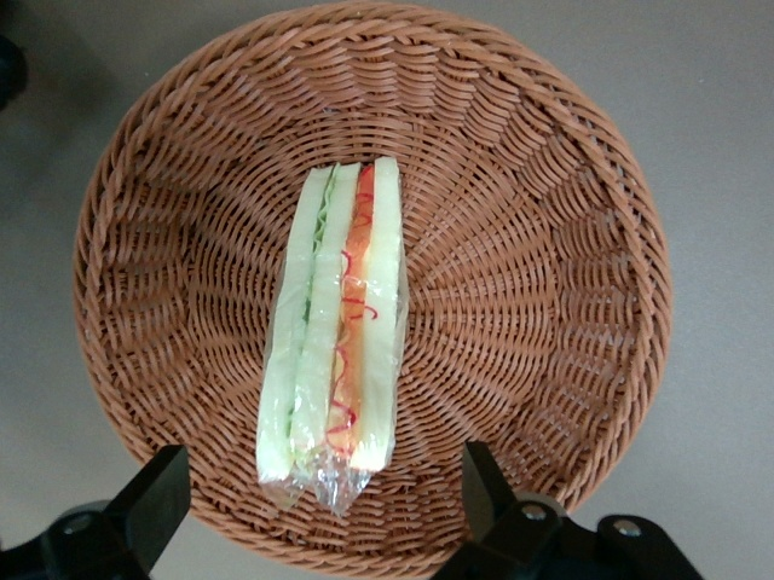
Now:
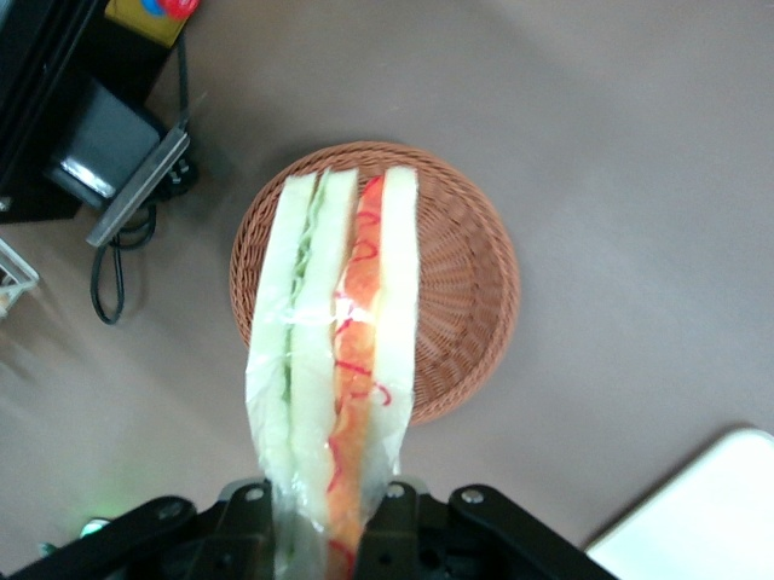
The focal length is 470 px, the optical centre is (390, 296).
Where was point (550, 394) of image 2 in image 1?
[659, 507]
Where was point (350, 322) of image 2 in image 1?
moved
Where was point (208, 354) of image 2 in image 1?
[56, 414]
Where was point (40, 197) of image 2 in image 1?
out of view
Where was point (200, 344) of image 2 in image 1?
[40, 397]
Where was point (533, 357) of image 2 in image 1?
[638, 445]
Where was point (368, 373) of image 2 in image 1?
moved
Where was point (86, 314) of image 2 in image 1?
out of view
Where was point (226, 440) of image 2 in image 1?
hidden
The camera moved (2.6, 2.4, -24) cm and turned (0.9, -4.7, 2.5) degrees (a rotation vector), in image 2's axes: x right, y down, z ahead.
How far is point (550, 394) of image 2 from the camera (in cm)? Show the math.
Match in image 1: (659, 507)
Lens distortion: small
Without the rotation = (659, 507) rotated by (-0.9, 4.7, -2.5) degrees = (725, 514)
Disparity in x = 725 - 550 = 175 px
Pixels from centre = 725 - 390 = 335 px
Depth = (focal length × move right - pixels from centre × move ahead) / disparity = (470 × 2.6 - 335 × (-24)) / 175 = (1222 - (-8040)) / 175 = 9262 / 175 = 52.9 cm
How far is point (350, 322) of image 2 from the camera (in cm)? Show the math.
Match in image 1: it moved, so can't triangulate
Estimated depth ≈ 13.5 cm
